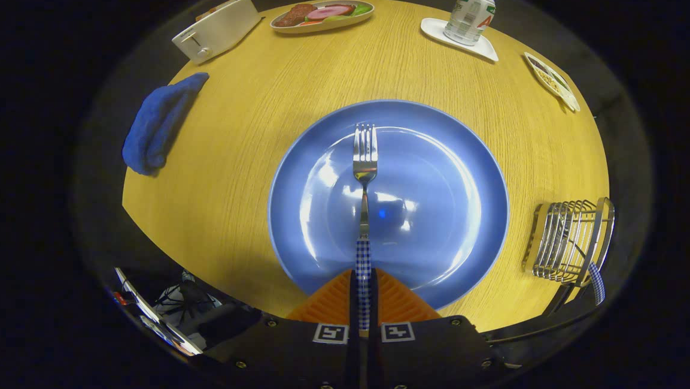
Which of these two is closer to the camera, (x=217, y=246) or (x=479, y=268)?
(x=479, y=268)

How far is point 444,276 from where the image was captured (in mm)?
141

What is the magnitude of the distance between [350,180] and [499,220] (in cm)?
13.8

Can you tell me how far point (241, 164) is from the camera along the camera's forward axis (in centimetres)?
19.1

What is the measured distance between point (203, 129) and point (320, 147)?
0.644 ft

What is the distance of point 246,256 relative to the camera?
0.581 feet

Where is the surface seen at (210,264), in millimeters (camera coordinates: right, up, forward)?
(-166, -94, 181)

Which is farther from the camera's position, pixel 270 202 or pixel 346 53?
pixel 346 53

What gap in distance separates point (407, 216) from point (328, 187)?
0.073 m

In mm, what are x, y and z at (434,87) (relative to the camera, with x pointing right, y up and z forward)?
(100, 143, 178)

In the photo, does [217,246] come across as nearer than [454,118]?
No

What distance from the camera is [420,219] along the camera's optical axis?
0.517 feet

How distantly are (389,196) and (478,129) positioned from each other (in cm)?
13.5

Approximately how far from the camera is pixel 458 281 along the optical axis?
0.132 meters

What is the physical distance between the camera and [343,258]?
6.21 inches

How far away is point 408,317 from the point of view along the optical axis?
75mm

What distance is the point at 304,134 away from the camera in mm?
146
